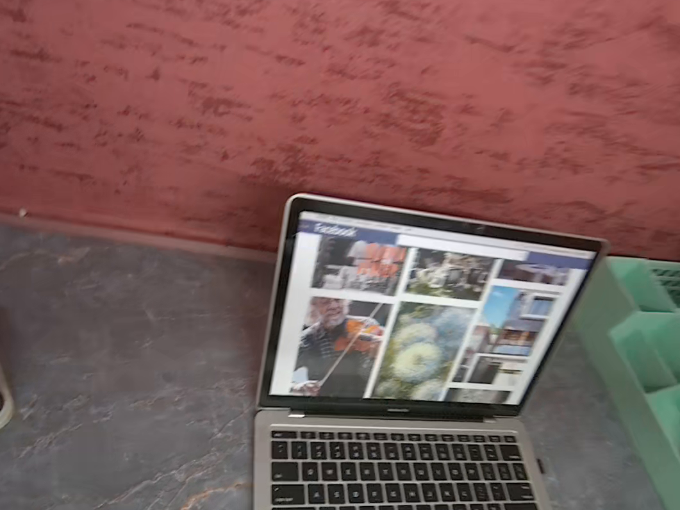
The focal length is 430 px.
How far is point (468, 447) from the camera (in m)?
0.460
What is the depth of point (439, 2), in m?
0.358
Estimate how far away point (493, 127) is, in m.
0.452
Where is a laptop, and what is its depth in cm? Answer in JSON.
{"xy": [423, 307], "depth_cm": 40.0}
